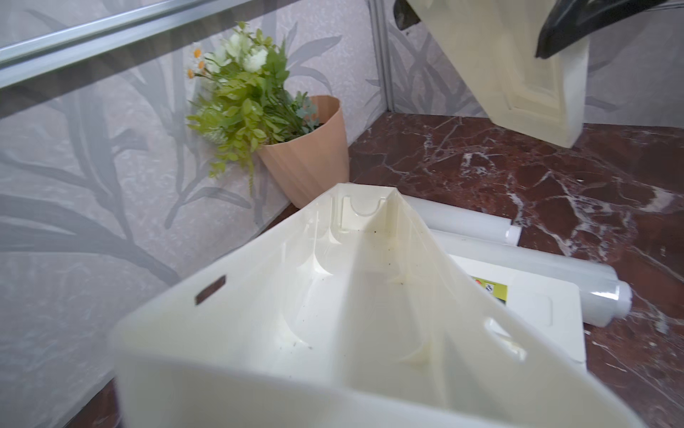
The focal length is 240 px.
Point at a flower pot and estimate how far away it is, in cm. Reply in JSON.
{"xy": [307, 162], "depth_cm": 45.5}
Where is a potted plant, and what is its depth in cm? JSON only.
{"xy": [250, 118], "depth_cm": 37.3}
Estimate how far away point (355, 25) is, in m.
0.687
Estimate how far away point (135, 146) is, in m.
0.389
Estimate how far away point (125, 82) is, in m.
0.361
